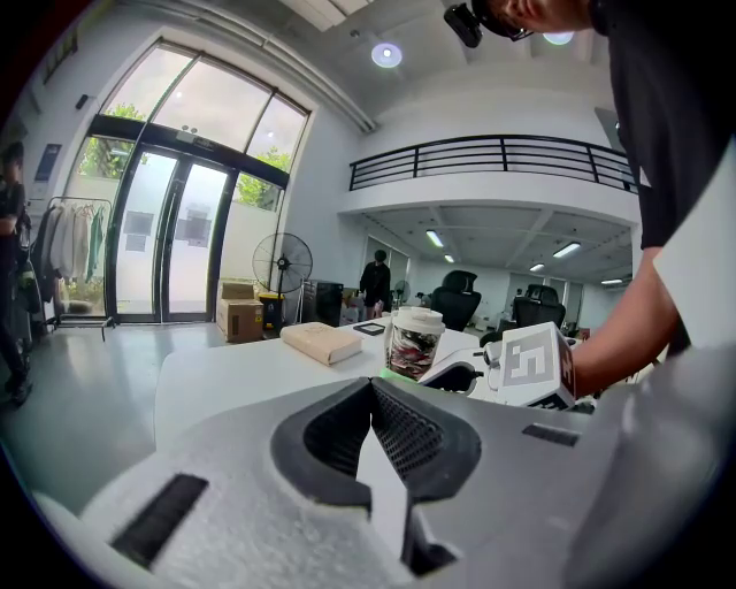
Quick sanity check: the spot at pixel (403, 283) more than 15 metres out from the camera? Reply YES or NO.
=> NO
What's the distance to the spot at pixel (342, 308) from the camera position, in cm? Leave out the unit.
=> 346.3
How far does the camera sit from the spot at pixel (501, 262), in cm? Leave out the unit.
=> 481.4
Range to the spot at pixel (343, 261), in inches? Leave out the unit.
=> 160.7
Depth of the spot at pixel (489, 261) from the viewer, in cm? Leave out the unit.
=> 504.5
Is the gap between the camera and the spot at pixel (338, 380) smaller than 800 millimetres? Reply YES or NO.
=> YES
